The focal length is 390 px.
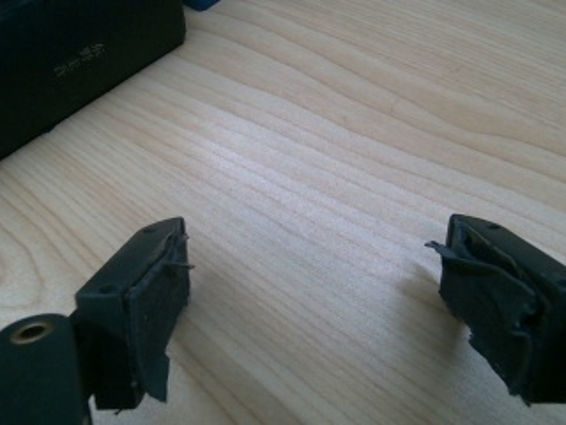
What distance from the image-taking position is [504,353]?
6.8cm

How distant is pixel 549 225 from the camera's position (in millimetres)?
115

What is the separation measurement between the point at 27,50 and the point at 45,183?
40 mm

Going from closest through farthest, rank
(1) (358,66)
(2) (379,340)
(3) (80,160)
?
1. (2) (379,340)
2. (3) (80,160)
3. (1) (358,66)

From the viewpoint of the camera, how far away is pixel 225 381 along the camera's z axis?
9.4cm

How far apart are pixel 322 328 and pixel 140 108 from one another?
0.324ft

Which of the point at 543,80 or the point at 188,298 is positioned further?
the point at 543,80

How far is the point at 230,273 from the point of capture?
0.108 m

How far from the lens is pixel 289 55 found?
0.499 ft

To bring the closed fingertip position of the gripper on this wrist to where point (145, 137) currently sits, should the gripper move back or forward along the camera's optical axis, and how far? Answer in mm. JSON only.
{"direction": "forward", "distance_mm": 19}

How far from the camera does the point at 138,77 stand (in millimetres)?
146

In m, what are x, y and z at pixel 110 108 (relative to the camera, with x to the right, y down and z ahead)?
(-0.062, -0.037, 0.138)

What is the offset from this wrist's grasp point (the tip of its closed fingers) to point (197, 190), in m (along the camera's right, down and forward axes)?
(-0.036, -0.013, 0.009)

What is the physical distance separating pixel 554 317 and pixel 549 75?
0.415ft

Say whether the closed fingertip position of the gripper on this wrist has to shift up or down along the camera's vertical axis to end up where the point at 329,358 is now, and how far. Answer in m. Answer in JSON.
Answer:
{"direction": "down", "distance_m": 0.030}

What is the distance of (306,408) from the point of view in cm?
9.1

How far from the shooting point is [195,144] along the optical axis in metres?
0.130

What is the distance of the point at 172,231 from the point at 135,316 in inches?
1.00

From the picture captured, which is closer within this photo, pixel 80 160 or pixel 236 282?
pixel 236 282

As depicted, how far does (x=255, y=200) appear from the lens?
0.391ft

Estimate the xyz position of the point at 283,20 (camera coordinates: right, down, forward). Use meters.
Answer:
(0.000, -0.082, 0.163)

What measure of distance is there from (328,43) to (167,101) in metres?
0.069

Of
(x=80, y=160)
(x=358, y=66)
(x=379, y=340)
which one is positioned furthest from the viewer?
(x=358, y=66)

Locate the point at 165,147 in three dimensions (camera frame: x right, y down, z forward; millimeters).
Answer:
(-40, -22, 129)

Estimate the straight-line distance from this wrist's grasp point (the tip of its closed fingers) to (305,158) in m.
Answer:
0.029

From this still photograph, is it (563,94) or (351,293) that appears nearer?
(351,293)

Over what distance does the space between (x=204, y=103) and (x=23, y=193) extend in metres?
0.066
